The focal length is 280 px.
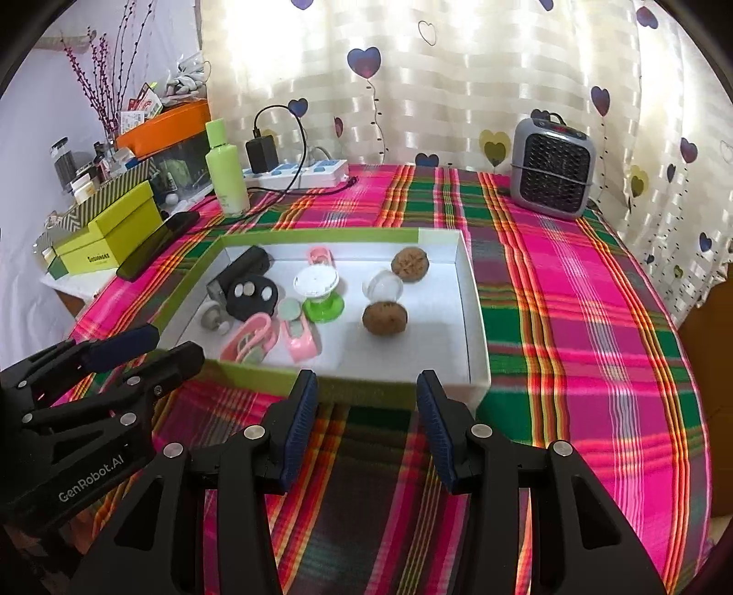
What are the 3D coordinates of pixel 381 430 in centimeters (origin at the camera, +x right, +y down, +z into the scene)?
(1.0, 7.1, 15.1)

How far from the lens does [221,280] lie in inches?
8.65

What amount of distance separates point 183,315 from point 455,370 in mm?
228

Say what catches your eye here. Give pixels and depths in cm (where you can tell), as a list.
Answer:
- table (596, 298): 20.5 cm
- white-topped green spool (321, 293): 19.1 cm
- dark tube (243, 270): 23.2 cm
- black disc (252, 298): 21.4 cm
- heart-print curtain (458, 83): 36.8 cm
- clear round lid (384, 286)

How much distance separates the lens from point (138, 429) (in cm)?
6.6

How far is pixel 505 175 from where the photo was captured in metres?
0.45

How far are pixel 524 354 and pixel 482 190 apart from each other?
1.003 feet

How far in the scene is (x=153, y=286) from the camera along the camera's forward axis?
0.918 ft

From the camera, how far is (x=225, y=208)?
14.40 inches

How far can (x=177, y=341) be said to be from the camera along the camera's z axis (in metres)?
0.21

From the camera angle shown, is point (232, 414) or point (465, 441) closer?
point (465, 441)

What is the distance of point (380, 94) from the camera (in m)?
0.40

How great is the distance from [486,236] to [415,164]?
0.896ft

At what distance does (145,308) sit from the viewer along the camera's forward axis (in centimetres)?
25.1

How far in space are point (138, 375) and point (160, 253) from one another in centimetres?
32.3

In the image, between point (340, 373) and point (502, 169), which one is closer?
point (340, 373)

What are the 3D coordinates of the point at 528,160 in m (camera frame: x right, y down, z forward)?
(0.211, -0.189, 0.282)
